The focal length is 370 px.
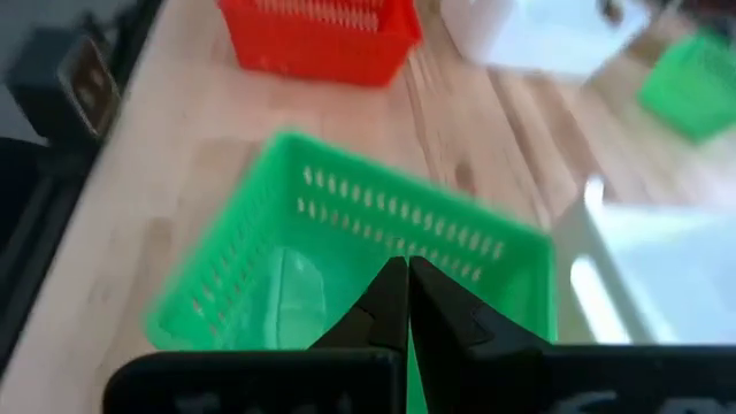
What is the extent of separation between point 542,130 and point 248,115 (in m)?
0.28

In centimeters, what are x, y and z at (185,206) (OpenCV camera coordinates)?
(-11.9, -0.1, 23.4)

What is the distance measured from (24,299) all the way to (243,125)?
164 millimetres

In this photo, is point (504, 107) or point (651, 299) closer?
point (651, 299)

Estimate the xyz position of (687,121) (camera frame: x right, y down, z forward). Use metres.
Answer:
(0.366, -0.102, 0.433)

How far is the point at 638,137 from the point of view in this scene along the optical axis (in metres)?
0.42

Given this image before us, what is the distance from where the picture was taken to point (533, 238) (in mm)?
198

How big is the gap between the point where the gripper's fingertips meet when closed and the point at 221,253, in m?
0.10

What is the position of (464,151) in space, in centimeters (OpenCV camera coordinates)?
(7.9, -5.1, 33.0)

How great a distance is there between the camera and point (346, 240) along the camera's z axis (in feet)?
0.81

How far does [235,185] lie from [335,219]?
73 mm

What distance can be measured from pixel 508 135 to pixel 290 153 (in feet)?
0.76

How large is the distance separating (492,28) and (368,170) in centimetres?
25.1

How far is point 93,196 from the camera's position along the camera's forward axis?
22.2 cm

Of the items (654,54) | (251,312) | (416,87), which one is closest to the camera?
(251,312)

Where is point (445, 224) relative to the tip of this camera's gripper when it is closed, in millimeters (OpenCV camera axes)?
(30, -9, 107)

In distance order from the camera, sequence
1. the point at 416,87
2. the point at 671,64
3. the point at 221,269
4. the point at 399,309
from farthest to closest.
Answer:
the point at 671,64 > the point at 416,87 > the point at 221,269 > the point at 399,309

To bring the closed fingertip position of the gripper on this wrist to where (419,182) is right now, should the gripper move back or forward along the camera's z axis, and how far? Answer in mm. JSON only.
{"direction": "forward", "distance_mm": 95}

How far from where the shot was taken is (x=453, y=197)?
8.02 inches

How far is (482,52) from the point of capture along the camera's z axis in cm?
38.4

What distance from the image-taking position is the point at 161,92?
11.06 inches

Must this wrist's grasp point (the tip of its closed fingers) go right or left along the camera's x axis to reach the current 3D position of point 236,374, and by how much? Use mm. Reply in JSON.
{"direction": "left", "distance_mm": 23}

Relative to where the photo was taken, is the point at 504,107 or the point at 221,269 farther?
the point at 504,107

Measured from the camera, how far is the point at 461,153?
32.7 cm

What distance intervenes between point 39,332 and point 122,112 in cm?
15.4

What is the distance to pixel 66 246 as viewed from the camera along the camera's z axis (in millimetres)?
203

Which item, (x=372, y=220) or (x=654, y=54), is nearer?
(x=372, y=220)
